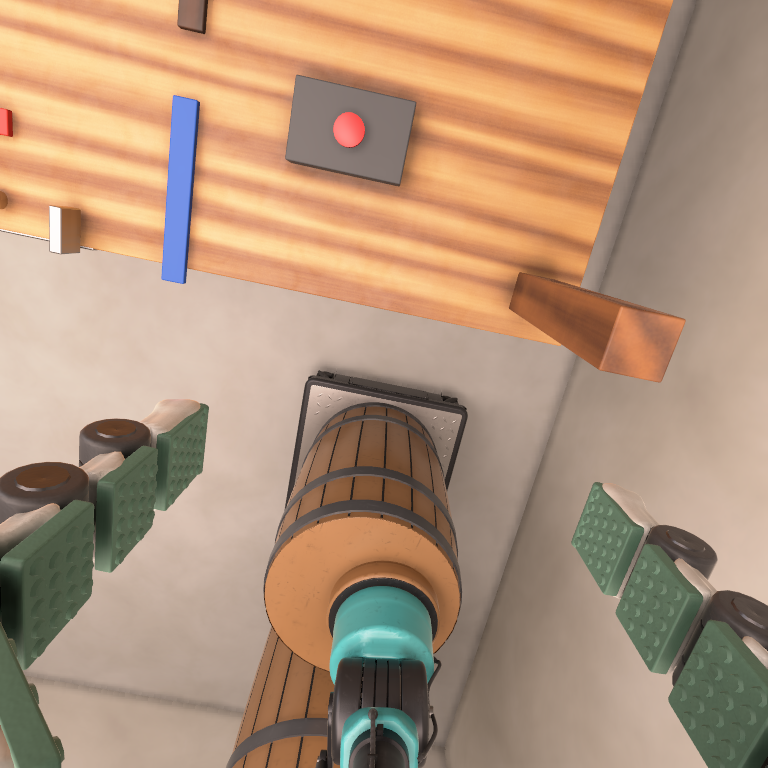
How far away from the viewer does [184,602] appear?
1800 millimetres

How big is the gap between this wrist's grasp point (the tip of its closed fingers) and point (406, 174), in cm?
53.8

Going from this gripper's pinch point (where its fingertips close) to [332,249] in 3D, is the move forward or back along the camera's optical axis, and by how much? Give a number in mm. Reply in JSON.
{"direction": "forward", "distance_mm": 482}

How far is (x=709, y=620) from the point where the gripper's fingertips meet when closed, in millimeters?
82

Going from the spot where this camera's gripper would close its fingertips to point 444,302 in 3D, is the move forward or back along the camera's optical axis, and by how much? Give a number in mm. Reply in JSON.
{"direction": "forward", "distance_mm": 500}

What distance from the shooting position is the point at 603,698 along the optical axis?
1015mm

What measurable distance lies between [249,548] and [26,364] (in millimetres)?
942

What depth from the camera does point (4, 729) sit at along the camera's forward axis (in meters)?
0.052

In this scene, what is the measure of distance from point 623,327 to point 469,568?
1.552 m

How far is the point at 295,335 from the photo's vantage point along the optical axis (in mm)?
1484

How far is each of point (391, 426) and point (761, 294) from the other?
770 mm

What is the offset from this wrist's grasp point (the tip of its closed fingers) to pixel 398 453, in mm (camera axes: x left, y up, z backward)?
(-28, -125, -911)

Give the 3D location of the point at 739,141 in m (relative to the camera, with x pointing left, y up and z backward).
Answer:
(-0.695, 0.474, -0.942)

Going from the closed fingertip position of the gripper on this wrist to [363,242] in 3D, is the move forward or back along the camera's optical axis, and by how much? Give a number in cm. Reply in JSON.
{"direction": "forward", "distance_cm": 47.9}

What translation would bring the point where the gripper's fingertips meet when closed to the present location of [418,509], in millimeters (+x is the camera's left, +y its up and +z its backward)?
(-60, -205, -746)

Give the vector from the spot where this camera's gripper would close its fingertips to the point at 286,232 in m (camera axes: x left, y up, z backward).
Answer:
(0.130, 0.224, -0.477)

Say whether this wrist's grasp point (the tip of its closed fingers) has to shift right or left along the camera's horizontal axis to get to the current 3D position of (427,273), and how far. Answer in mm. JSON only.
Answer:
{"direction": "right", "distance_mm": 53}

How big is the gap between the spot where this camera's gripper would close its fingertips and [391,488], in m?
0.787

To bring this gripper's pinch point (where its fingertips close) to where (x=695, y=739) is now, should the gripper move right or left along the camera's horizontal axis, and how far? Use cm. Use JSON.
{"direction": "right", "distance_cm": 5.6}

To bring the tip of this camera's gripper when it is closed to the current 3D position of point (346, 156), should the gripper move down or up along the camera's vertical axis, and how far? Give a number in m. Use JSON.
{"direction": "up", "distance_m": 0.296}
